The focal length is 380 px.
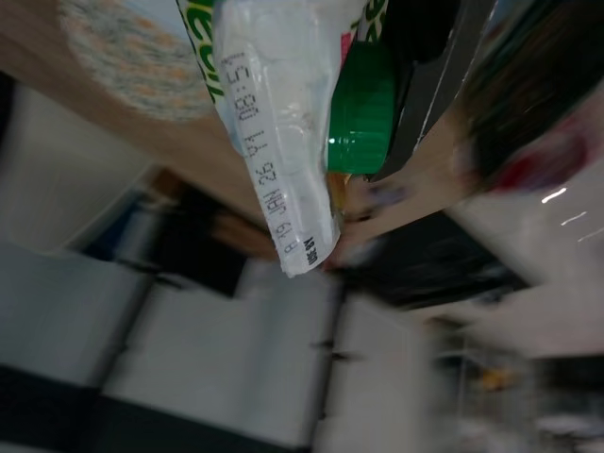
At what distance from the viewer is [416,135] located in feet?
0.268

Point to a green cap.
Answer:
(363,109)

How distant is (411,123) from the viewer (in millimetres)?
81
